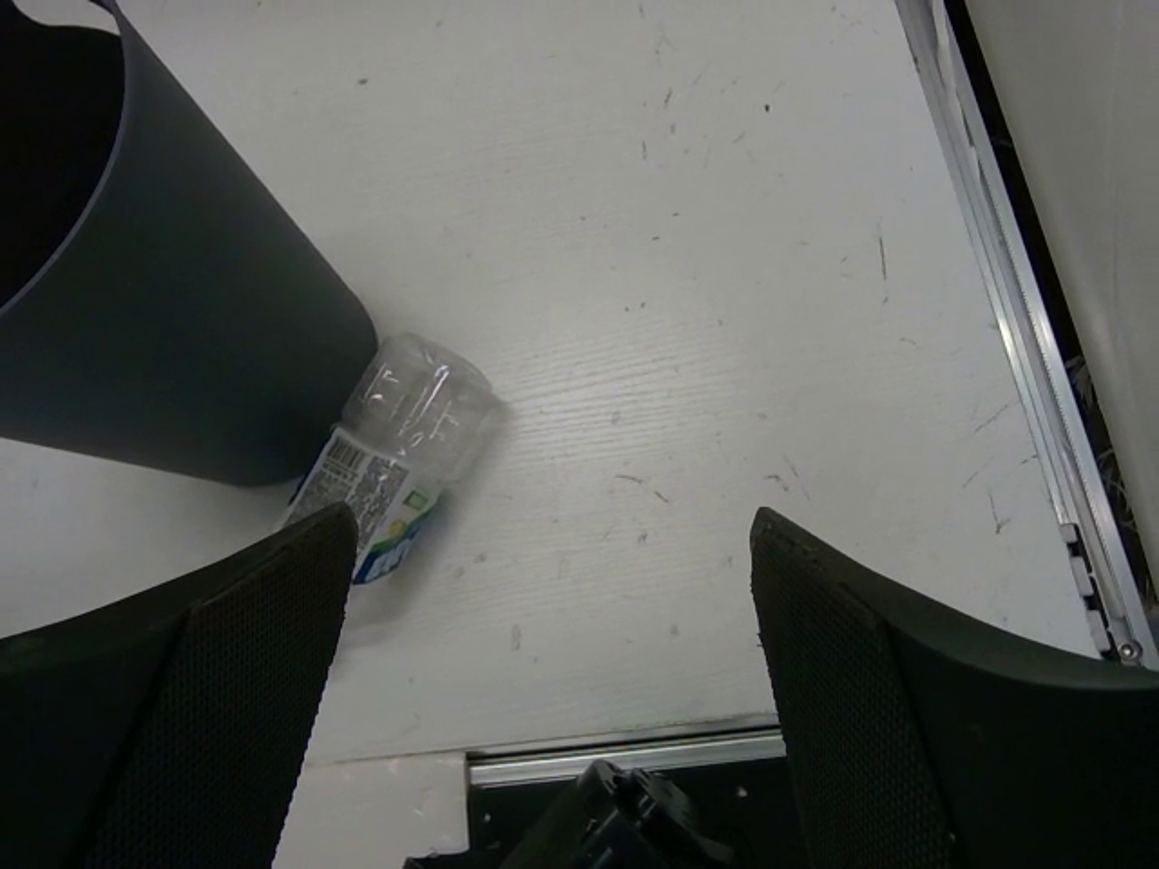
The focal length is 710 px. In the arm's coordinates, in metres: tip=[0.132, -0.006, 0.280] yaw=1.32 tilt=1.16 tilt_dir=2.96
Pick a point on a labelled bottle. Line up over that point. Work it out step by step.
Labelled bottle: pixel (408, 435)
Going straight down, the gripper lands at: (644, 597)
Gap right in the picture ≈ -0.126 m
Gap up in the picture ≈ 0.086 m
Picture right, in the arm's axes = (cos(yaw), sin(yaw)) = (cos(1.32), sin(1.32)) = (0.248, 0.969)
Picture up, in the arm's axes = (-sin(yaw), cos(yaw)) = (-0.969, 0.248)
Move = gap right · picture right + gap up · picture up = -0.126 · (0.248, 0.969) + 0.086 · (-0.969, 0.248) = (-0.115, -0.101) m
Goal = tip + move = (0.132, -0.006) + (-0.115, -0.101) = (0.017, -0.107) m
Distance to move = √((-0.115)² + (-0.101)²) = 0.153 m
Lined up before the move (within 0.02 m)? 0.153 ≥ 0.02, so no
